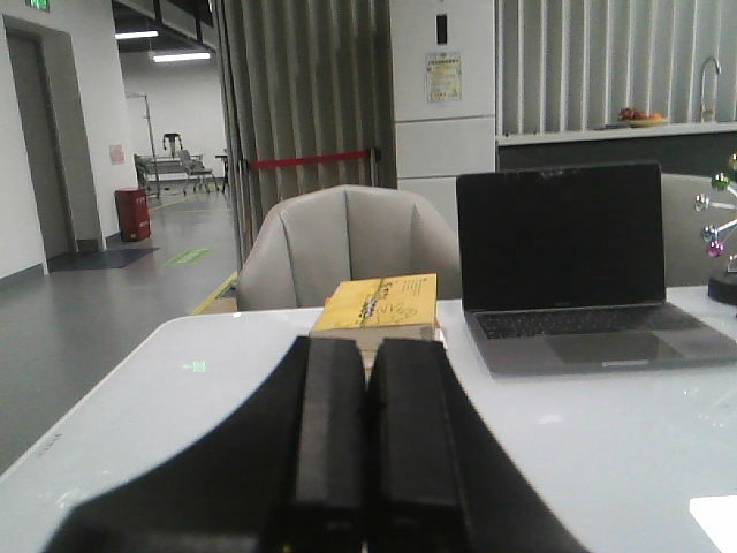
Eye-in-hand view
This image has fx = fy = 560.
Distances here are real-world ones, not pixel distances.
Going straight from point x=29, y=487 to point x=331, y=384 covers 0.514m.
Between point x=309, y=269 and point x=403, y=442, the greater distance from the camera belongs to point x=309, y=269.
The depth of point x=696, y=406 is 0.555m.
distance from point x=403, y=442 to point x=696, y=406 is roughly 0.582m
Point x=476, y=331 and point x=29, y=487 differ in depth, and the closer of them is point x=29, y=487.
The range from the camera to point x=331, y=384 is 0.099m.
